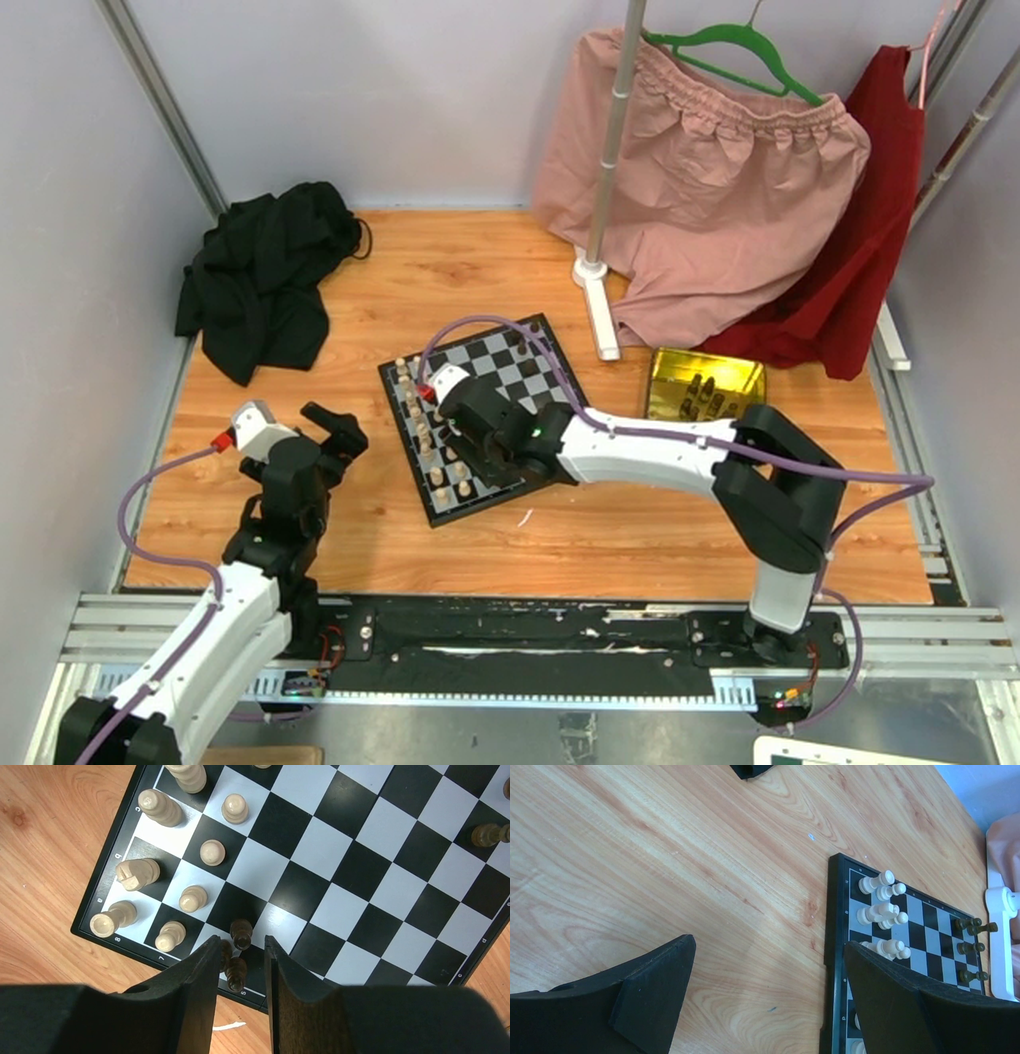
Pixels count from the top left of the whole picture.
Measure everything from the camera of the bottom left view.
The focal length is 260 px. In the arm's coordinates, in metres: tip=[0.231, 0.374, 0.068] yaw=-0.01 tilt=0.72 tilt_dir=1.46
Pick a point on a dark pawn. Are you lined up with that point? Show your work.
Dark pawn: pixel (242, 934)
Spot straight below the gripper: (241, 939)
Error right in the picture ≈ 0.000 m
Error up in the picture ≈ 0.003 m
Picture right, in the arm's axes = (cos(yaw), sin(yaw)) = (cos(-0.01), sin(-0.01)) = (1.000, -0.010)
Picture up, in the arm's axes = (-sin(yaw), cos(yaw)) = (0.010, 1.000)
Move = error right · picture right + error up · picture up = 0.000 · (1.000, -0.010) + 0.003 · (0.010, 1.000) = (0.000, 0.003) m
Goal = tip + move = (0.231, 0.374) + (0.000, 0.003) = (0.231, 0.377) m
Distance to move = √(0.000² + 0.003²) = 0.003 m
Lined up (within 0.02 m)? 0.003 < 0.02, so yes
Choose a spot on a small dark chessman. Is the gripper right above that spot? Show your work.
Small dark chessman: pixel (236, 972)
Spot straight below the gripper: (241, 939)
Error right in the picture ≈ -0.004 m
Error up in the picture ≈ -0.025 m
Picture right, in the arm's axes = (cos(yaw), sin(yaw)) = (cos(-0.01), sin(-0.01)) = (1.000, -0.010)
Picture up, in the arm's axes = (-sin(yaw), cos(yaw)) = (0.010, 1.000)
Move = error right · picture right + error up · picture up = -0.004 · (1.000, -0.010) + (-0.025) · (0.010, 1.000) = (-0.004, -0.025) m
Goal = tip + move = (0.231, 0.374) + (-0.004, -0.025) = (0.227, 0.349) m
Distance to move = √((-0.004)² + (-0.025)²) = 0.025 m
Lined up (within 0.02 m)? 0.025 ≥ 0.02, so no
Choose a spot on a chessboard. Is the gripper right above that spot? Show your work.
Chessboard: pixel (336, 844)
Spot straight below the gripper: (241, 939)
Error right in the picture ≈ 0.064 m
Error up in the picture ≈ 0.058 m
Picture right, in the arm's axes = (cos(yaw), sin(yaw)) = (cos(-0.01), sin(-0.01)) = (1.000, -0.010)
Picture up, in the arm's axes = (-sin(yaw), cos(yaw)) = (0.010, 1.000)
Move = error right · picture right + error up · picture up = 0.064 · (1.000, -0.010) + 0.058 · (0.010, 1.000) = (0.065, 0.057) m
Goal = tip + move = (0.231, 0.374) + (0.065, 0.057) = (0.296, 0.431) m
Distance to move = √(0.065² + 0.057²) = 0.086 m
Lined up (within 0.02 m)? 0.086 ≥ 0.02, so no
